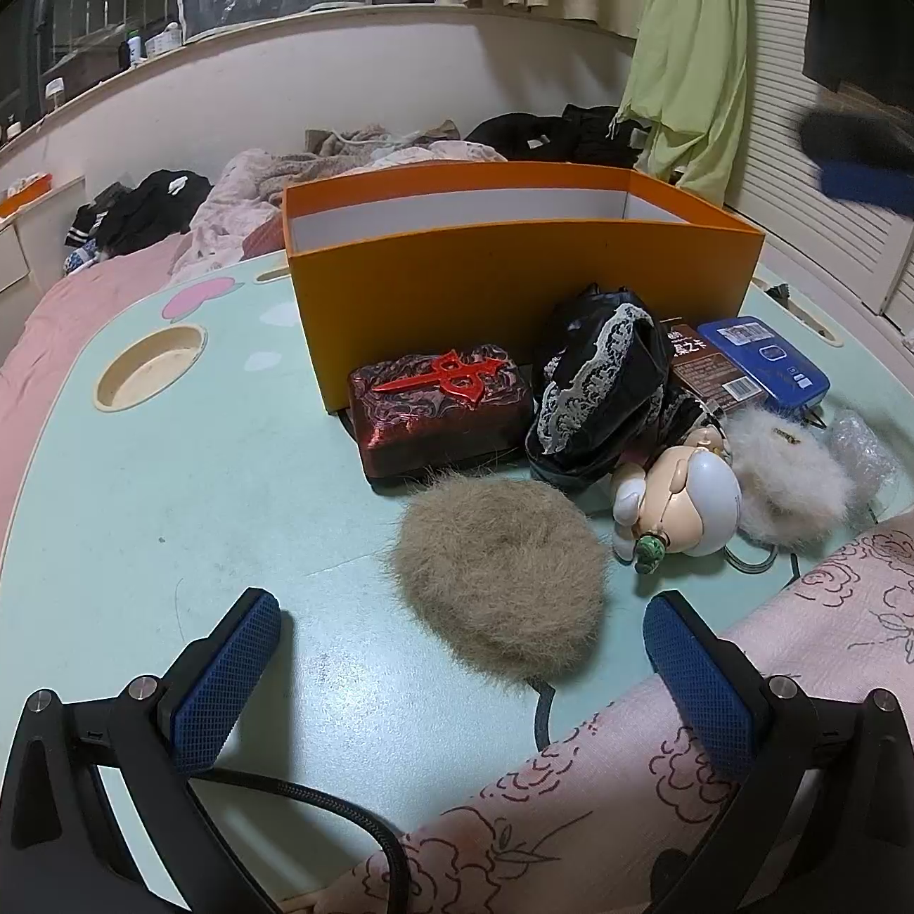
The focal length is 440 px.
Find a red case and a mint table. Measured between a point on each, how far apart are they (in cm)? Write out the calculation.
Red case: at (441, 400), depth: about 14.6 cm
Mint table: at (181, 492), depth: about 15.8 cm
Gap across the image: about 11.7 cm
Depth gap = 15.8 - 14.6 = 1.2 cm
Distance = sqrt(gap across the image^2 + depth gap^2) = sqrt(11.7^2 + 1.2^2) = 11.8 cm
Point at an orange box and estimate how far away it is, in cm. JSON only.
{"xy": [525, 281], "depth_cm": 15.8}
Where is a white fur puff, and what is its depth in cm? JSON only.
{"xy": [786, 471], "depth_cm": 12.8}
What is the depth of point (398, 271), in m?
0.139
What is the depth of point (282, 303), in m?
0.251
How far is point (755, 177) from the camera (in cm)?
72.7
